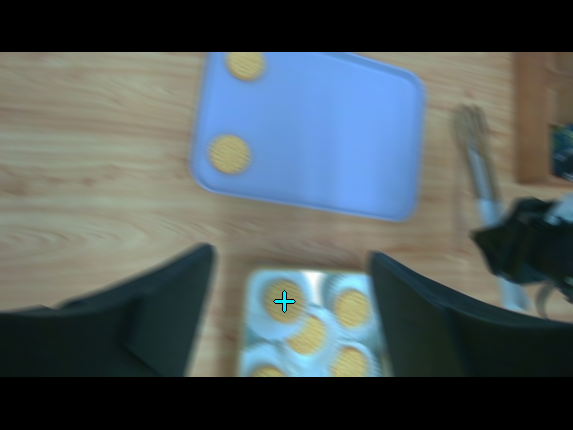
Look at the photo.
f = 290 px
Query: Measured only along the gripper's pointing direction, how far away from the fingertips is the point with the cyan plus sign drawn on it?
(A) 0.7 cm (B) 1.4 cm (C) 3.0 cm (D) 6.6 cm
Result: D
